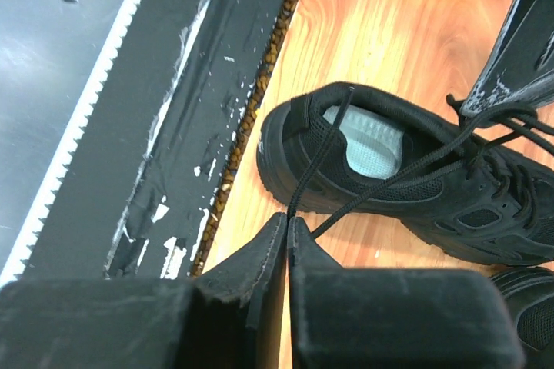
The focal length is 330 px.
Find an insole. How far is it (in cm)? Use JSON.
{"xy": [372, 134], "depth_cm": 21.5}
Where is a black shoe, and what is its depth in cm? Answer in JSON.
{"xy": [482, 201], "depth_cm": 20.9}
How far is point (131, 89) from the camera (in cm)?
27.5
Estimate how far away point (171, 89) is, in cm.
28.0
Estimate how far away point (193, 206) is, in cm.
27.2
